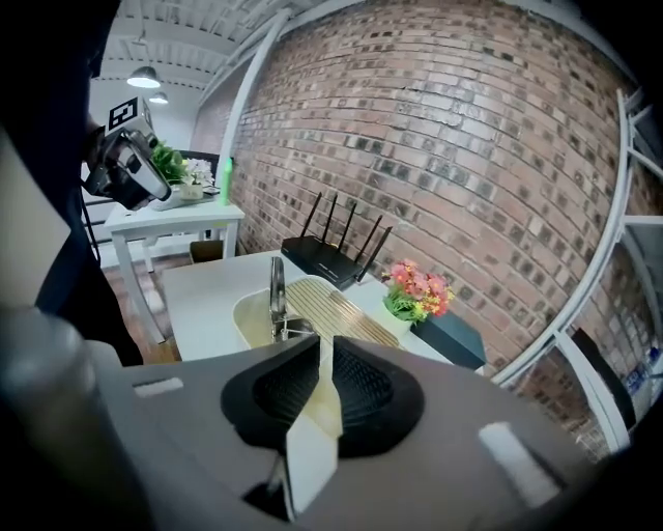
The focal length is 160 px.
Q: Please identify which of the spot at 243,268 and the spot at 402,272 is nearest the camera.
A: the spot at 402,272
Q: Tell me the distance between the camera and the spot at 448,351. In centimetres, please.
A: 32.9 cm
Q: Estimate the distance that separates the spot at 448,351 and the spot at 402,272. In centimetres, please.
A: 28.8 cm
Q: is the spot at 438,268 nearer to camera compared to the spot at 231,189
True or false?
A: true
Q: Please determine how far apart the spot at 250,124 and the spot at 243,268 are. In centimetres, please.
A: 141.0 cm
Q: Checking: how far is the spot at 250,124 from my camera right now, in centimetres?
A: 100.2 cm
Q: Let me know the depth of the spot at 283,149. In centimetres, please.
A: 79.5 cm
